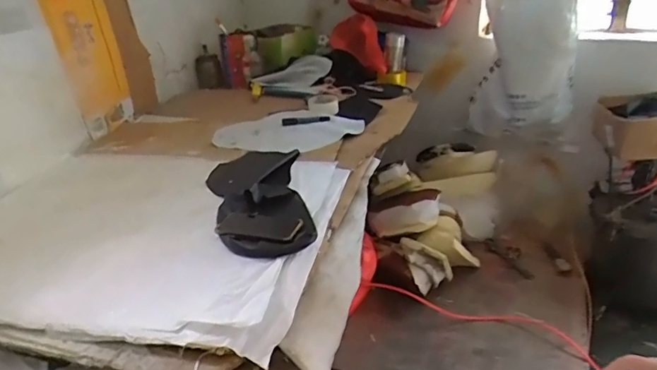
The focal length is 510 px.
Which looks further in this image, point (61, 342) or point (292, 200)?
point (292, 200)

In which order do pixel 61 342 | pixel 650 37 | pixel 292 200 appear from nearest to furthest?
pixel 61 342 → pixel 292 200 → pixel 650 37

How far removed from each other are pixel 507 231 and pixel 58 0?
1.792m

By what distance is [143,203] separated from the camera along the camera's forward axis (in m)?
1.111

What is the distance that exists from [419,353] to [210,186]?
35.12 inches

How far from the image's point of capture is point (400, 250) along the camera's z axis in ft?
5.844

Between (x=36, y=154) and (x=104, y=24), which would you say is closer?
(x=36, y=154)

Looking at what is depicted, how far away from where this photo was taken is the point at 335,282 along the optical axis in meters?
1.003

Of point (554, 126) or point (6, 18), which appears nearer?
point (6, 18)

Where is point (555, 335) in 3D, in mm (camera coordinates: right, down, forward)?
(742, 490, 1652)

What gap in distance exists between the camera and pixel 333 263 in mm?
1019

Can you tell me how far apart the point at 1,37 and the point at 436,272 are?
1.440 m

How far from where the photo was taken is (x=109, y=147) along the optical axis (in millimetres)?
1355

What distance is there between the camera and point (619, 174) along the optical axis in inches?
74.73

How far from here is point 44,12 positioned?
126.2cm

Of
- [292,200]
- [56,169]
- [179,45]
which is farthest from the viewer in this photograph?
[179,45]

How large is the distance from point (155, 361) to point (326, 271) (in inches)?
14.23

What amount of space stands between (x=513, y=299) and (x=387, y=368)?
1.826 feet

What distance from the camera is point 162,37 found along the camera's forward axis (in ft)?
5.620

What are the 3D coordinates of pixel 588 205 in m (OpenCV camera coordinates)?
(0.993, 0.077, 1.930)

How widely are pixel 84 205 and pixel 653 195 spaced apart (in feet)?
6.170

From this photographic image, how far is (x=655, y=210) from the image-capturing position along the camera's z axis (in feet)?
5.771

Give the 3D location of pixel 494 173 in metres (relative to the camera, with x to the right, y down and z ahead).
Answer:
(0.673, -0.047, 2.054)
